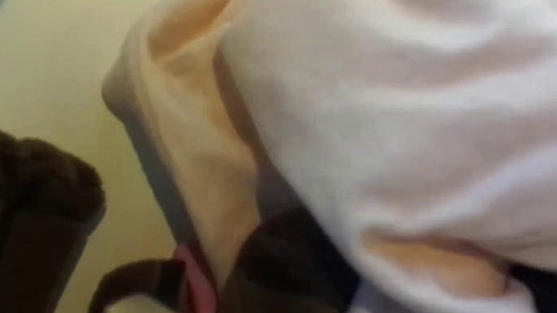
Of the point at 111,183 and the point at 284,164, the one sitting further away is the point at 111,183.
Of the point at 115,179 and the point at 274,301, the more remote from the camera is the point at 115,179.
Seen from the camera, the point at 509,281 lies at a depth of 130 millimetres.
Looking through the camera, the point at 474,102 is about 118 millimetres away.
The depth of the point at 177,250 is 173 millimetres.
